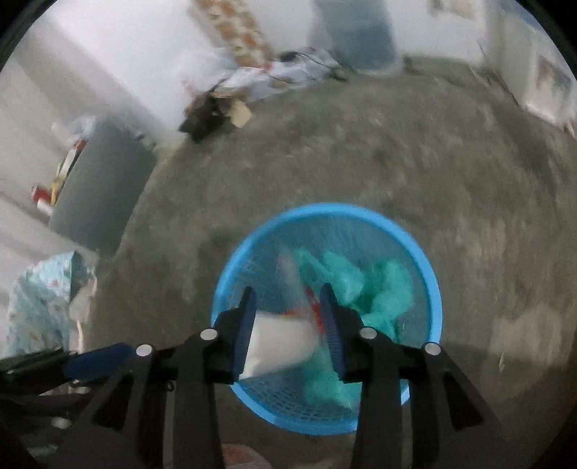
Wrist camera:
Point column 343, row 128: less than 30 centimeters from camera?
No.
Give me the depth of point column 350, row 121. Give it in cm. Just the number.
55.9
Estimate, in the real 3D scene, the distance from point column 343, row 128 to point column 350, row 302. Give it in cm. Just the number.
49.8
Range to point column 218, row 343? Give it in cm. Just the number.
6.9
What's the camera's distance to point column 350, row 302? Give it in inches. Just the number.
10.1
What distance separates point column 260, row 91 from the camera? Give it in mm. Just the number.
742
